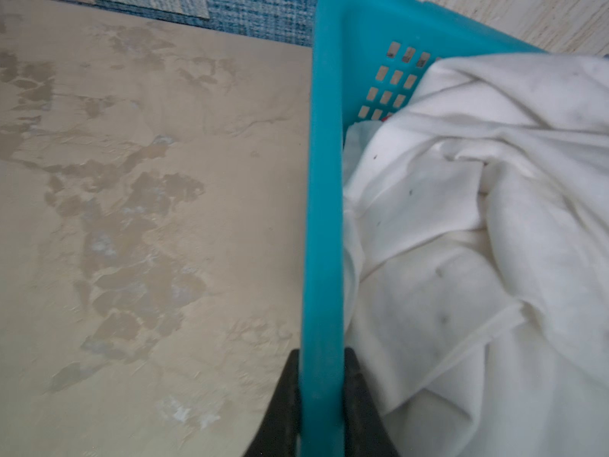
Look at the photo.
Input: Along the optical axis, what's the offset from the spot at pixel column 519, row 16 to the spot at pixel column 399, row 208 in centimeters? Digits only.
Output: -13.4
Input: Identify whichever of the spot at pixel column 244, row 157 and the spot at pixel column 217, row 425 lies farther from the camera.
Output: spot at pixel column 244, row 157
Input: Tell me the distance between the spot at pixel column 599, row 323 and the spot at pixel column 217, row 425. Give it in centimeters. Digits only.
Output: 22.1
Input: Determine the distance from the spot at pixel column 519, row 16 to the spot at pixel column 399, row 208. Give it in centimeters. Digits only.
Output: 30.1
